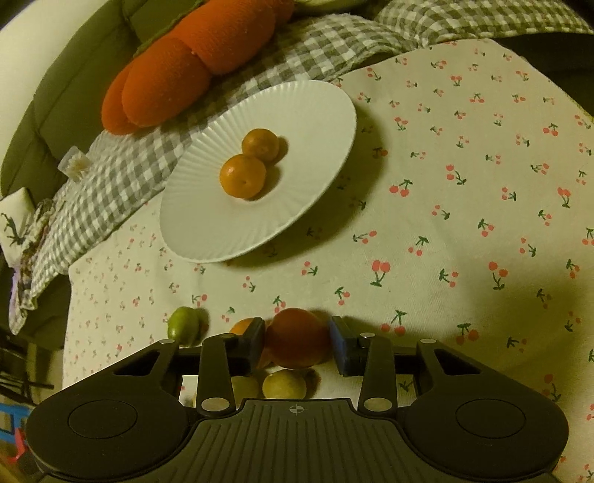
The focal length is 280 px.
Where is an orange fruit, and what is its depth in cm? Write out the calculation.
Pixel: (242, 177)
Edges: (237, 197), (247, 155)
Apparent span = sqrt((247 - 237)^2 + (197 - 155)^2) = 43 px
Physical span ≈ 3.8 cm
Distance from the camera = focal length * physical span / apparent span = 280 * 3.8 / 43 = 24.7 cm
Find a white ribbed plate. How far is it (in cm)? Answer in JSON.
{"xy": [207, 225], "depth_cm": 24.2}
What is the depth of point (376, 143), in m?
0.220
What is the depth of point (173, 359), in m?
0.078
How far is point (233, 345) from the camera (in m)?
0.098
